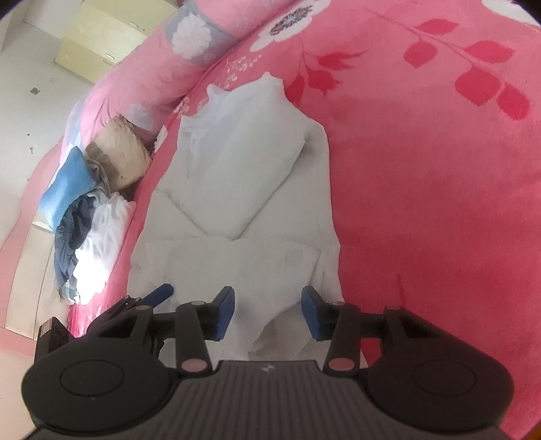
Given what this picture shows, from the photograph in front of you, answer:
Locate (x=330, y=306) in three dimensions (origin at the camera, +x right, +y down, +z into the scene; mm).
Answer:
(25, 31, 98)

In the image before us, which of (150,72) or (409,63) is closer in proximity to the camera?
(409,63)

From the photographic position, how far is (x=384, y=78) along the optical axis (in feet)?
0.68

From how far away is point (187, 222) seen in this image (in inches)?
13.06

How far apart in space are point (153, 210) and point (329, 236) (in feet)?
1.29

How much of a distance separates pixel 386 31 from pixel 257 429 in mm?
386

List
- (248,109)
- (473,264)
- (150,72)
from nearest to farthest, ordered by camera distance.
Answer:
(473,264)
(248,109)
(150,72)

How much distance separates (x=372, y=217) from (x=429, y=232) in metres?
0.04

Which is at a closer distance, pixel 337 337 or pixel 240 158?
pixel 337 337

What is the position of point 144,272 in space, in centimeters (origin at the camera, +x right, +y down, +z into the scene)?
(-21.2, 7.1, 39.0)

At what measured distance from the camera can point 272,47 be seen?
0.42 meters

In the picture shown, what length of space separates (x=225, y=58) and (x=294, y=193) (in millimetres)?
617

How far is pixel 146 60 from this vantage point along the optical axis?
1.780ft

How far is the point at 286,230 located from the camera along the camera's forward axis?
0.21 metres

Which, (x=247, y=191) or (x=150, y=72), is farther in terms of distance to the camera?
(x=150, y=72)

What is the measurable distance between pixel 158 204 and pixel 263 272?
0.34 m

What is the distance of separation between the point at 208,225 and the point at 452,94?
0.951ft

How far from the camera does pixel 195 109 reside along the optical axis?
567mm

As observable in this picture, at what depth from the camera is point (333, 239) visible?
176 mm

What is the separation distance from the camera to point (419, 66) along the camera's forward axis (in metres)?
0.18

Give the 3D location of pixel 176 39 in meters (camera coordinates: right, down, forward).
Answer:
(-0.251, -0.523, 0.509)

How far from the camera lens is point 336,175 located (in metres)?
0.20

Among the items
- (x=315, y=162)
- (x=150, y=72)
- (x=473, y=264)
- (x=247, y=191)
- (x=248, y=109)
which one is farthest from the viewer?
(x=150, y=72)
